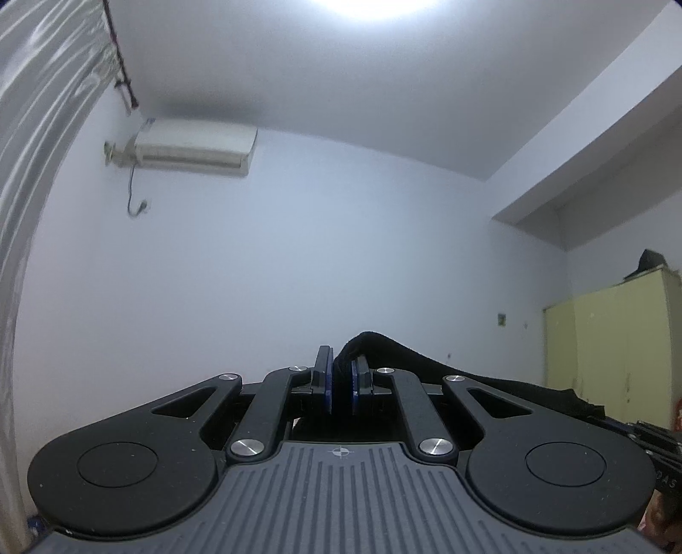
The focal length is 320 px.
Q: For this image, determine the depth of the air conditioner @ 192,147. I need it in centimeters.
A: 160.2 cm
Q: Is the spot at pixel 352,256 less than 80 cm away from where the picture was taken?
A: no
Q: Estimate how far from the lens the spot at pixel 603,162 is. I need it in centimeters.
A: 119.5 cm
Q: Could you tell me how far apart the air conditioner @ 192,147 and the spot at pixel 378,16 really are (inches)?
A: 48.7 in
